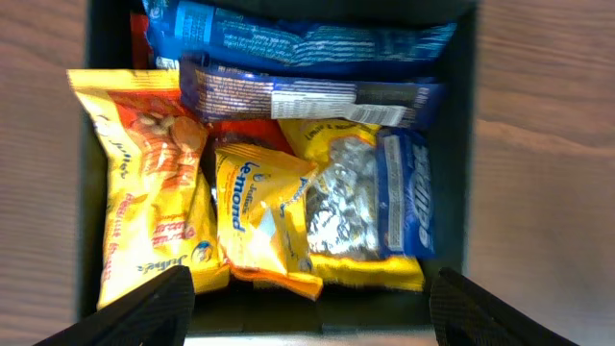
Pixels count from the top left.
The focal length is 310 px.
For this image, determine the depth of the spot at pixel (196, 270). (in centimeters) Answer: That's 16.4 centimeters.
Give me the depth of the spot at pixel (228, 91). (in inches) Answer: 6.0 inches from the camera.
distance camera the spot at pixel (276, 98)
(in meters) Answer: I'd estimate 0.154 meters.
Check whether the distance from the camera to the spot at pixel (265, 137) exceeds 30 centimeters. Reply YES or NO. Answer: NO
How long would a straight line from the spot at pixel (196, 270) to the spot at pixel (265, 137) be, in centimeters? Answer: Around 8.3 centimeters, point to point.
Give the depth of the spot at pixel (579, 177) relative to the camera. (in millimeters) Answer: Its depth is about 261 millimeters.
